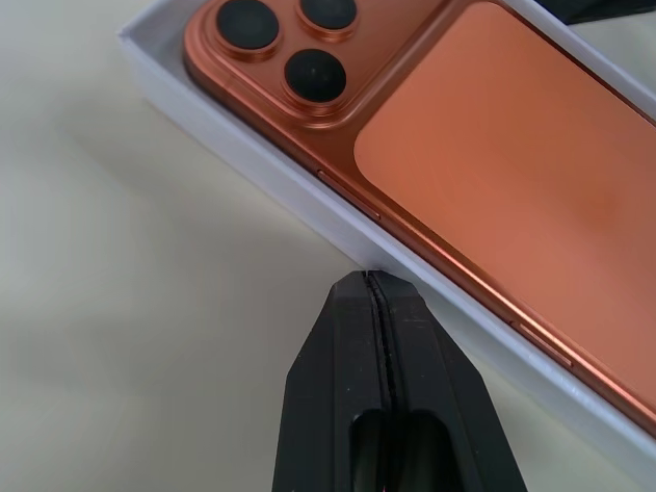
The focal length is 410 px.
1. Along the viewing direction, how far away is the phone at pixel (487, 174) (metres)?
About 0.093 m.
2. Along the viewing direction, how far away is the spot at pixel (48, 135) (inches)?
About 3.9 in.
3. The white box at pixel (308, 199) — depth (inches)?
About 3.6 in.
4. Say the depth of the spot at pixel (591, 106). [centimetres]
About 10.7 cm.
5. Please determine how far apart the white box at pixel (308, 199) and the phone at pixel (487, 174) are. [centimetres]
About 4.1 cm.
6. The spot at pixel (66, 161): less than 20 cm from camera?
Yes.
